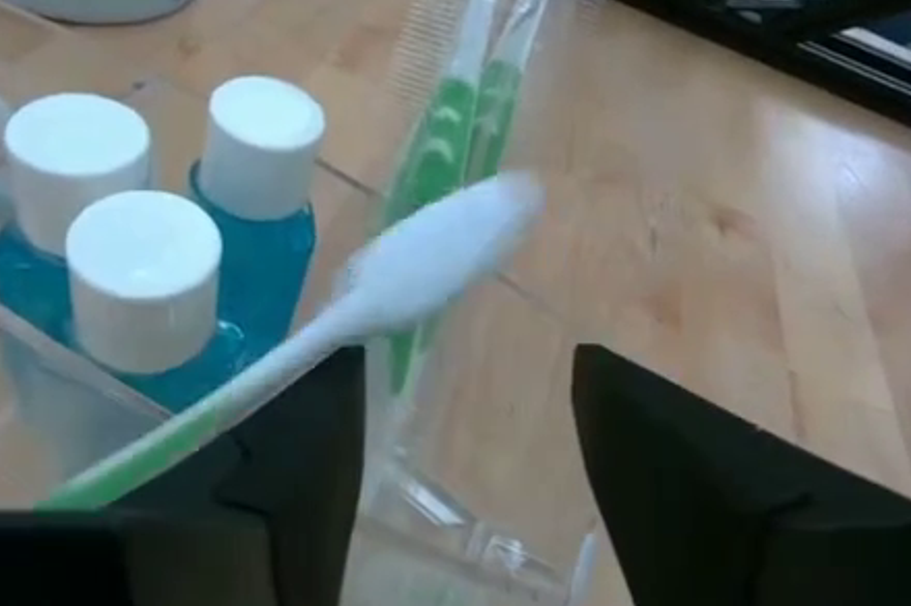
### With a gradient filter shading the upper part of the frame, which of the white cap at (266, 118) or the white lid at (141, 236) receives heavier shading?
The white cap

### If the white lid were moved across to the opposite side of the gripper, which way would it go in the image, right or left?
Right

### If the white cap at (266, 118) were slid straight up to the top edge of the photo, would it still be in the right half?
No

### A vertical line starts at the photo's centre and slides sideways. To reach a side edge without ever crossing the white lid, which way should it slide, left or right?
Right

